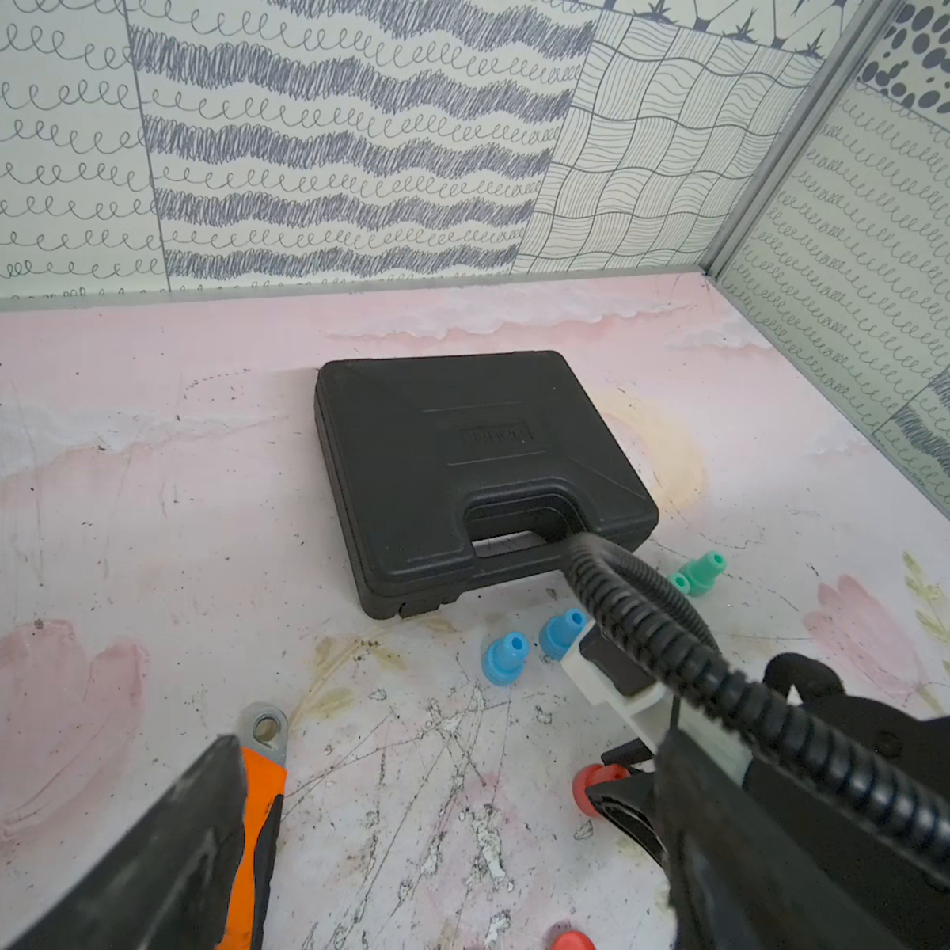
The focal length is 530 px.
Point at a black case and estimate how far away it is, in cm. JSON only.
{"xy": [469, 446], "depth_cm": 39.7}
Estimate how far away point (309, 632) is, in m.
0.352
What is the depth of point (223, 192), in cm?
48.8
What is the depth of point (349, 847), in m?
0.289
